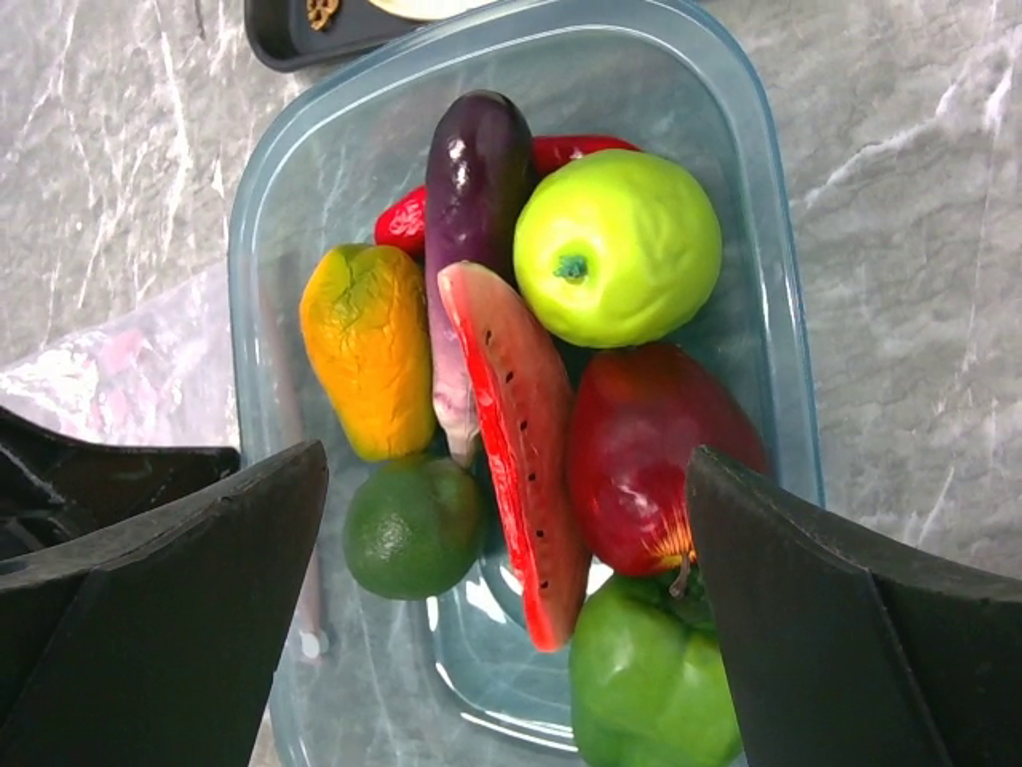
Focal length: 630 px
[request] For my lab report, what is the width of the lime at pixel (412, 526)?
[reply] 2.7 inches
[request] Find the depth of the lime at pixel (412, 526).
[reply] 11.0 inches
